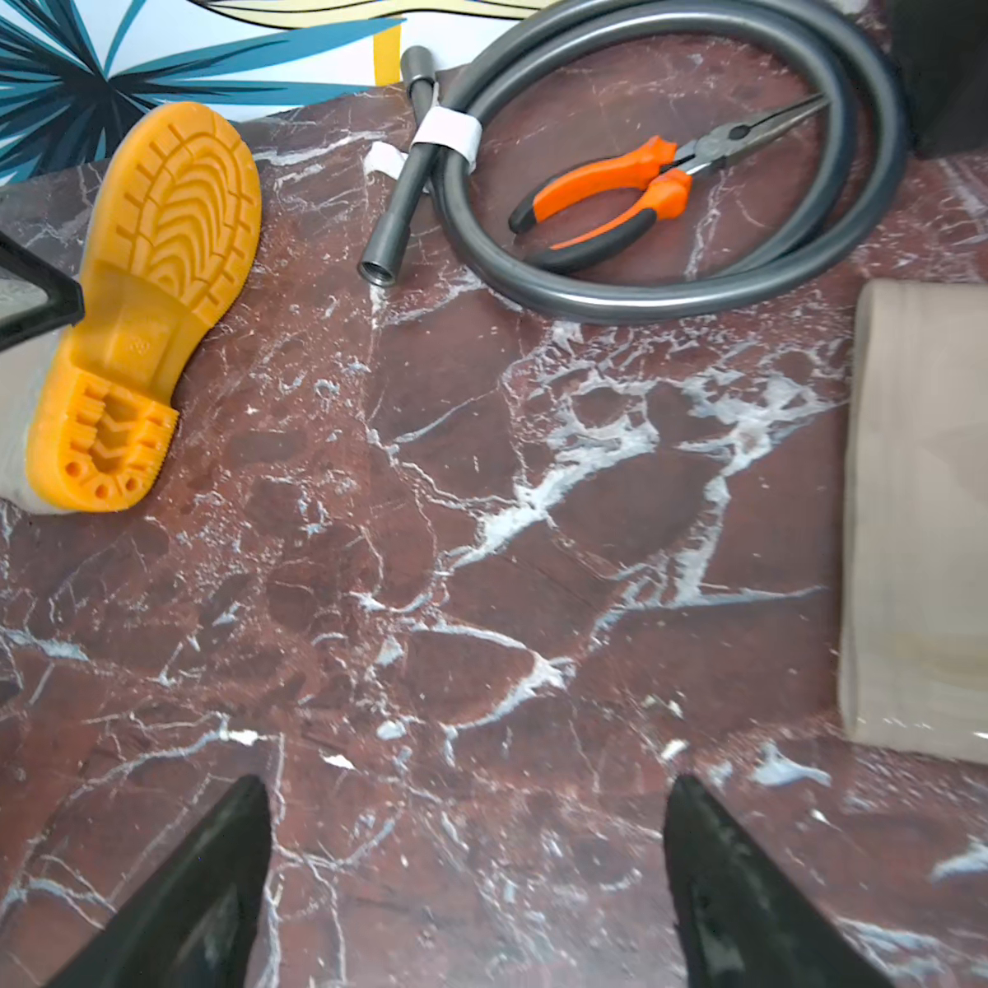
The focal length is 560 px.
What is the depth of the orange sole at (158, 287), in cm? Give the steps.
True size ≈ 23.4 cm
Edges: (94, 511), (209, 109)
Size in pixels = √((209 - 94)² + (511 - 109)²) = 418 px
Distance = focal length × true size / size in pixels = 560 × 23.4 / 418 = 31.3 cm
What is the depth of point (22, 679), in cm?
31.1
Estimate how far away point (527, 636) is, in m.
0.25
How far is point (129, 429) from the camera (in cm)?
31.3
